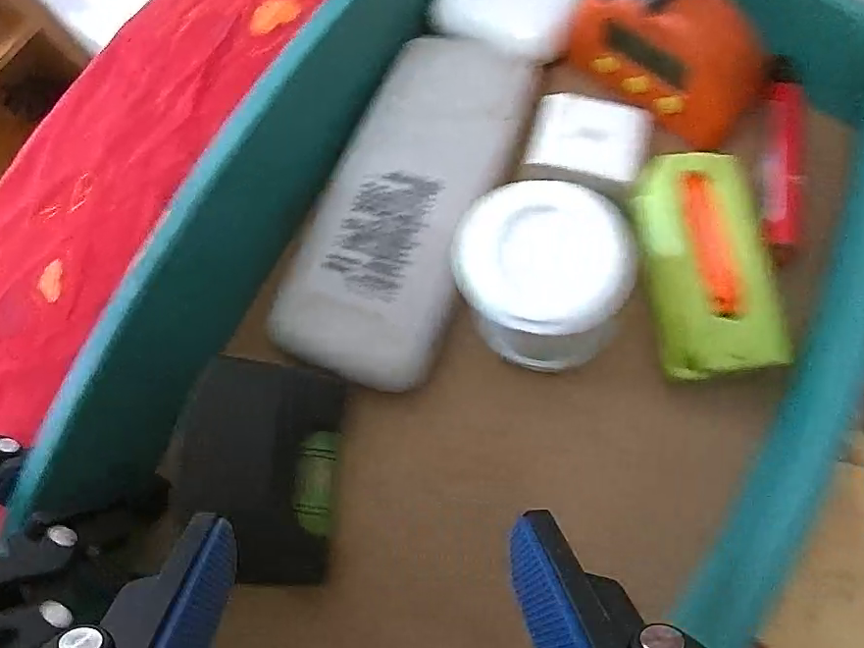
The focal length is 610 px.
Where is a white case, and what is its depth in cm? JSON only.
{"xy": [503, 4], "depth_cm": 19.5}
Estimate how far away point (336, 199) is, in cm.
19.5
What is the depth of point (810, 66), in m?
0.158
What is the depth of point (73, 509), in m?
0.168
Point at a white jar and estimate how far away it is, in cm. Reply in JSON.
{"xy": [547, 264], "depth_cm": 14.1}
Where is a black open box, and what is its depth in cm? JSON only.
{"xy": [268, 465], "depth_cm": 16.0}
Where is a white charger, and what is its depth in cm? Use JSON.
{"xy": [586, 136], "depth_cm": 17.4}
